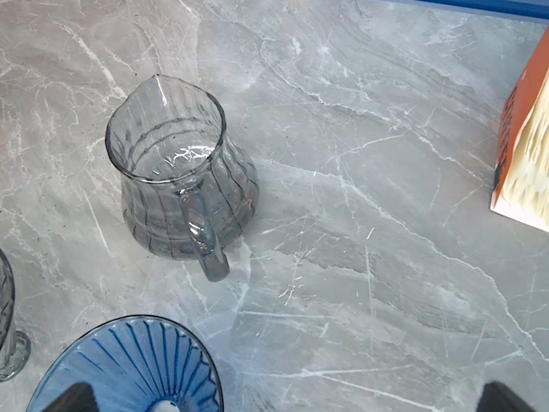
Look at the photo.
Along the viewing direction, how far away is the point at (183, 318), in millimeters?
=> 288 mm
What distance separates the point at (4, 89) from the camera, in millimeters?
=> 391 mm
Range to the point at (373, 271), in millimeters?
=> 297 mm
Measured from the camera, is the point at (95, 290) farther than the point at (147, 62)? (yes/no)
=> no
Need depth of the point at (424, 263) from the camera. [millimeters]
=> 298 mm
Depth estimate for the point at (167, 274), please. [millimeters]
=> 303 mm
Straight-line distance, the point at (4, 89) to the point at (95, 290), in millimeters?
=> 238 mm
